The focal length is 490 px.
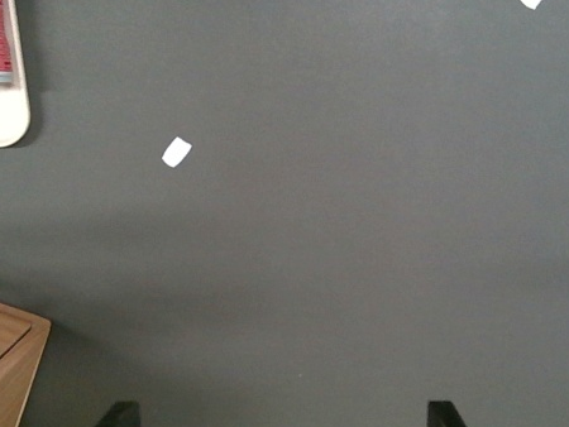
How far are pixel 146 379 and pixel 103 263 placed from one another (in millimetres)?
148

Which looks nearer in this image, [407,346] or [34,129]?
[34,129]

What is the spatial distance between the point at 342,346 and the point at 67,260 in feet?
1.041

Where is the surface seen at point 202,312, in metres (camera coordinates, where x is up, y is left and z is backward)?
(-0.111, 0.091, -0.545)

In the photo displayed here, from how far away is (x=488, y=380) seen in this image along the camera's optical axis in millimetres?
578

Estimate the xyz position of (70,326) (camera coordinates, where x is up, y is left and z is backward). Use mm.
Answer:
(-126, 237, -544)

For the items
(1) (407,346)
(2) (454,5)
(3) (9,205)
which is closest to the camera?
(2) (454,5)

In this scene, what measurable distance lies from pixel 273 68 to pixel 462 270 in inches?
11.85

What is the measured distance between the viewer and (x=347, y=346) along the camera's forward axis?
1.839ft

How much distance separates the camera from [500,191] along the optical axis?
20.49 inches

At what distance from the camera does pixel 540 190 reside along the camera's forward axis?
0.522 metres

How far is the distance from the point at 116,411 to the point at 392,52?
438 millimetres

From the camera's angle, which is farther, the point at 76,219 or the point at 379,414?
the point at 379,414

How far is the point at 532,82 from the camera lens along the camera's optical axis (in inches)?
19.46

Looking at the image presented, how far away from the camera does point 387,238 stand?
1.738 ft

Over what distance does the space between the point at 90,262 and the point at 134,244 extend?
5.2cm

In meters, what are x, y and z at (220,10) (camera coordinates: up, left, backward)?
(0.190, 0.059, -0.471)

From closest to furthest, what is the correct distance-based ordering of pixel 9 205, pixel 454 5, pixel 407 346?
pixel 454 5 → pixel 9 205 → pixel 407 346

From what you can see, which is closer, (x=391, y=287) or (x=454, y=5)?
(x=454, y=5)

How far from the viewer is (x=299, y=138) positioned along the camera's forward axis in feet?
1.644

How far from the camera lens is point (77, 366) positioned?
55.6cm

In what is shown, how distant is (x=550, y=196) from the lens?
52.4 cm

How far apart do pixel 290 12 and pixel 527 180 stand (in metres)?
0.305
